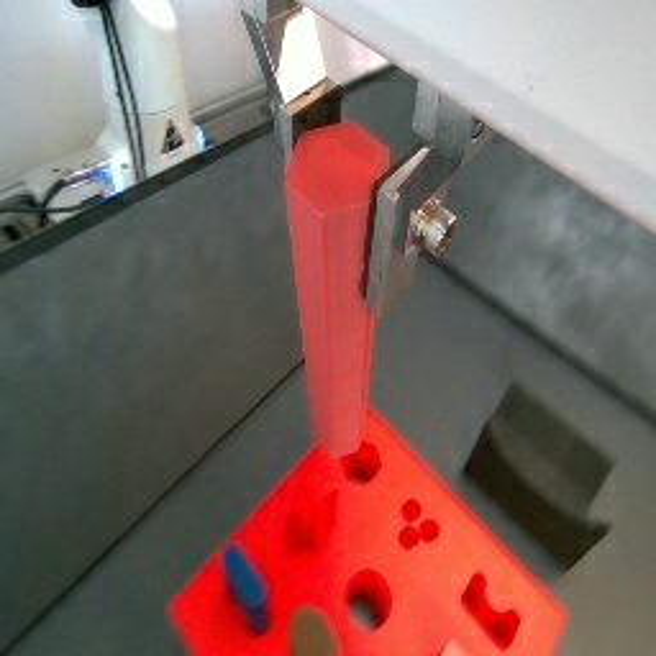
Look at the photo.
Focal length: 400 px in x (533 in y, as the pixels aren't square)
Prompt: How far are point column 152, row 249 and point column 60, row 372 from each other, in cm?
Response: about 12.1 centimeters

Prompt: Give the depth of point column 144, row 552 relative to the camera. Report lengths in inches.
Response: about 15.0 inches

